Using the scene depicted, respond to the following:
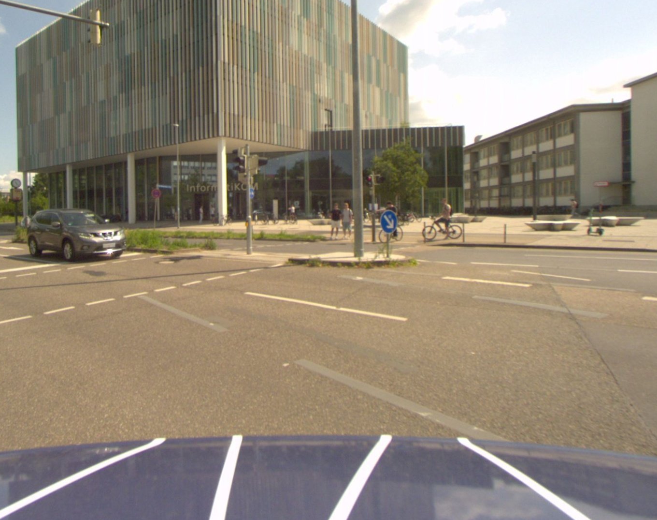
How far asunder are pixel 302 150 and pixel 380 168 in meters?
20.5

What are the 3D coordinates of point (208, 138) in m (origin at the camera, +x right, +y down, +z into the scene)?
(-11.31, -11.23, 38.66)

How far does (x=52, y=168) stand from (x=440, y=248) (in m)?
61.2

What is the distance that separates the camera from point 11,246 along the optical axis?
18.8 m

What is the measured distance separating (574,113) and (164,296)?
5345 centimetres

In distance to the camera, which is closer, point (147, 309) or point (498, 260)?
point (147, 309)

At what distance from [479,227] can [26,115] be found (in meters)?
64.1

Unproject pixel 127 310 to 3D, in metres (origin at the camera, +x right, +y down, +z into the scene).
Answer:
(-3.41, 0.87, 6.99)

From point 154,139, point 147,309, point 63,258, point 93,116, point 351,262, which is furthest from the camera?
point 93,116

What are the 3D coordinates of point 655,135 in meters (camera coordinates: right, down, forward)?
(28.86, -11.69, 46.38)

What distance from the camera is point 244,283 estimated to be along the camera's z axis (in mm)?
9526

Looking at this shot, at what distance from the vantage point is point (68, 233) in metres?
12.1

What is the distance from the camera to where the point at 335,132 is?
5021 centimetres

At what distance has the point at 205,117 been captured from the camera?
38.8 meters

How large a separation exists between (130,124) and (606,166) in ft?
164

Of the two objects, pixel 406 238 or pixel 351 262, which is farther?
pixel 406 238

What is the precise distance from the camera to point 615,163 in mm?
51008

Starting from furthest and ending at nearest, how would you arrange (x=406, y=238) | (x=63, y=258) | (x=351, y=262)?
(x=406, y=238)
(x=63, y=258)
(x=351, y=262)

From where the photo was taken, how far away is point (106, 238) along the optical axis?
493 inches

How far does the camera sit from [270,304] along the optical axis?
7.55 m

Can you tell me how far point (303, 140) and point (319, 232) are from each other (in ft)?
79.0

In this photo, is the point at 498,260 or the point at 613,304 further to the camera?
the point at 498,260

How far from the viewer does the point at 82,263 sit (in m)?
12.8
